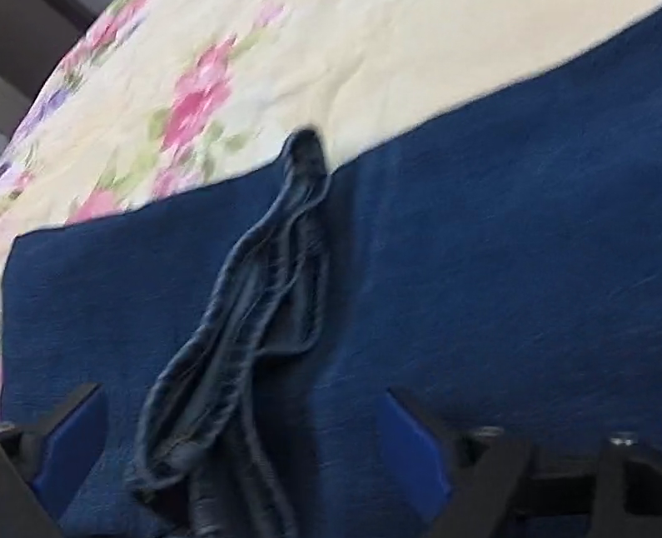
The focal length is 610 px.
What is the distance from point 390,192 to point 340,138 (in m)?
0.088

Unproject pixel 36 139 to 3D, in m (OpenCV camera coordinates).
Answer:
(-0.477, -0.212, 0.933)

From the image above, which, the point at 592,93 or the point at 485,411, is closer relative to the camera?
the point at 485,411

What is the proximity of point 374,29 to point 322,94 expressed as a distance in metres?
0.058

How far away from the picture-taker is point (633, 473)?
8.4 cm

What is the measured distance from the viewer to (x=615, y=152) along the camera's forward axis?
0.209 m

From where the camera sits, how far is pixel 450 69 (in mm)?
314

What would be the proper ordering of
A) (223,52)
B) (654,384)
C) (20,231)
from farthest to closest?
1. (20,231)
2. (223,52)
3. (654,384)

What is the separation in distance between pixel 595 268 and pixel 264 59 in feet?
1.171

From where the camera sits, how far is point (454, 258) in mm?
231

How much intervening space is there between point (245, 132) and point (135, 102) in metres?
0.281

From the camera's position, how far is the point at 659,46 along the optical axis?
0.217m

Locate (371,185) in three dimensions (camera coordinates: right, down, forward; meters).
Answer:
(0.019, -0.037, 0.282)

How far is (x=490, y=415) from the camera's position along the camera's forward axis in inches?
7.21

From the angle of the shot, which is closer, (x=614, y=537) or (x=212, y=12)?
(x=614, y=537)

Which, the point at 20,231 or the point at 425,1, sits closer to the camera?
the point at 425,1

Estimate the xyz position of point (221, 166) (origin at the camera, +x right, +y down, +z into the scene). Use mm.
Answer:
(-75, -70, 427)

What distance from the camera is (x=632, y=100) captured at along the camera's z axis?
0.708ft

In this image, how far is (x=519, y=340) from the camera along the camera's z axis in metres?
0.194

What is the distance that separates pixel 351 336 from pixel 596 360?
95mm

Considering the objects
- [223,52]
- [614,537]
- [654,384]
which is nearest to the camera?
[614,537]

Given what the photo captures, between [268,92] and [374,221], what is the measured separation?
0.692 ft

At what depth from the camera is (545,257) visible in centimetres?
20.5
